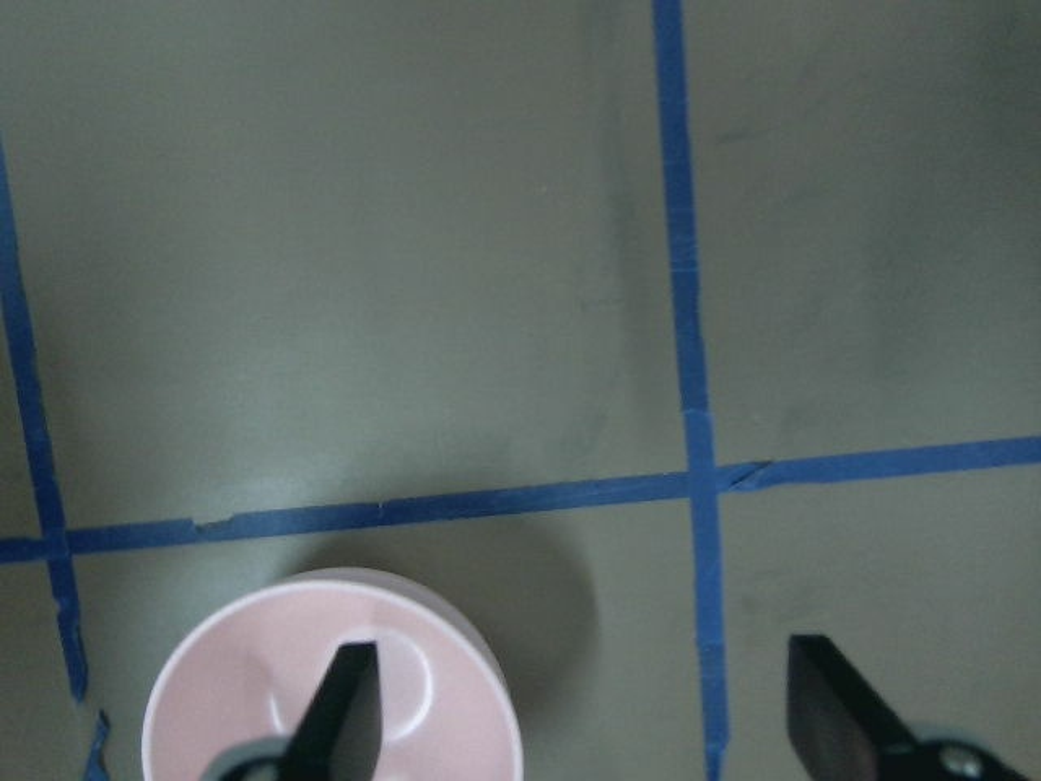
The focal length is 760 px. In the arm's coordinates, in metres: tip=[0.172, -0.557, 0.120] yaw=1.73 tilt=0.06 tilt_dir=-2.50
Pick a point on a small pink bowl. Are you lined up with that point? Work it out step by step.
Small pink bowl: pixel (239, 679)
Going straight down, the gripper lands at: (568, 533)
Error right in the picture ~ -0.117 m
Error up in the picture ~ -0.047 m
Picture right, in the arm's axes = (cos(yaw), sin(yaw)) = (cos(1.73), sin(1.73)) = (-0.159, 0.987)
Picture up, in the arm's axes = (-sin(yaw), cos(yaw)) = (-0.987, -0.159)
Move = error right * picture right + error up * picture up = -0.117 * (-0.159, 0.987) + (-0.047) * (-0.987, -0.159) = (0.065, -0.108) m
Target = tip + move = (0.172, -0.557) + (0.065, -0.108) = (0.237, -0.665) m
Length of the move = sqrt(0.065**2 + (-0.108)**2) = 0.126 m
Lined up (within 0.02 m)? 0.126 >= 0.02, so no
